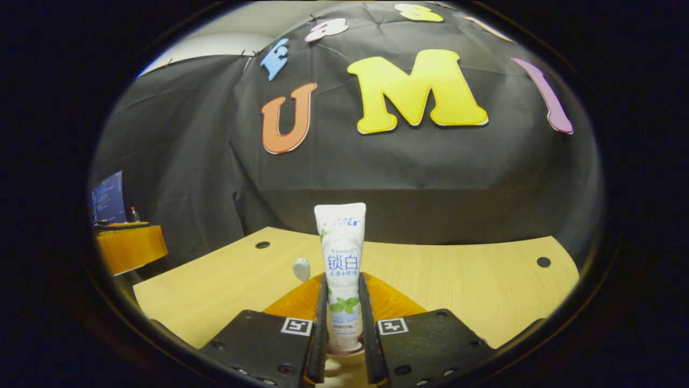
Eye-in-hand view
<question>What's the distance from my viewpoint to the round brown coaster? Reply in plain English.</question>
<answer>This image doesn't seem to have a round brown coaster in it.</answer>
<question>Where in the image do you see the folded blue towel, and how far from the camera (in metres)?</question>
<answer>I don't see a folded blue towel.</answer>
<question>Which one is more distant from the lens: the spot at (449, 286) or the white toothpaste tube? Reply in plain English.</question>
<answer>For the spot at (449, 286) versus the white toothpaste tube, the deeper object is the spot at (449, 286).</answer>
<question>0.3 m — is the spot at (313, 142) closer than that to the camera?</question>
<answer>nope</answer>
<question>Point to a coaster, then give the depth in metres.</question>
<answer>I can't see the coaster here.</answer>
